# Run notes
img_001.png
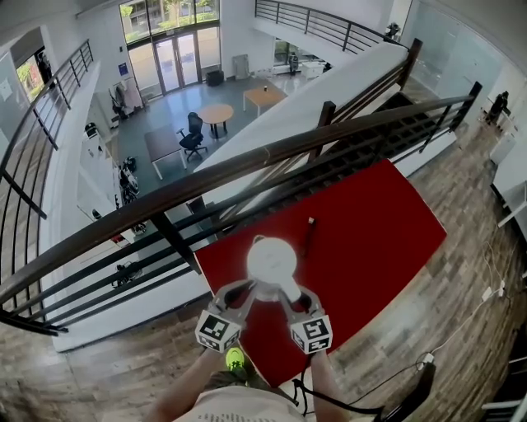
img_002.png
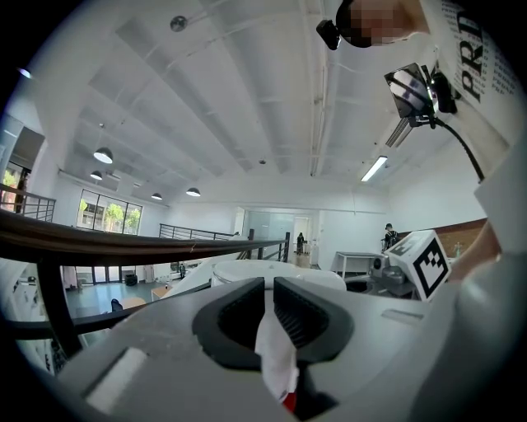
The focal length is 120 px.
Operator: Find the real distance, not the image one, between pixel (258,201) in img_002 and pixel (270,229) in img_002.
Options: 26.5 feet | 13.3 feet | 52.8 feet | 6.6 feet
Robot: 6.6 feet
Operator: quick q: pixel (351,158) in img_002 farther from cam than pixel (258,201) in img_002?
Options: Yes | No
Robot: No
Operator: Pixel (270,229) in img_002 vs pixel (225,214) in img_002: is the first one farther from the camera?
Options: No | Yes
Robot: Yes
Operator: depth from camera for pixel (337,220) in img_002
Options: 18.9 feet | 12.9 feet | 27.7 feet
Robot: 12.9 feet
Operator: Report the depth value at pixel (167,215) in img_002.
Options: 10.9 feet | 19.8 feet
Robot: 19.8 feet
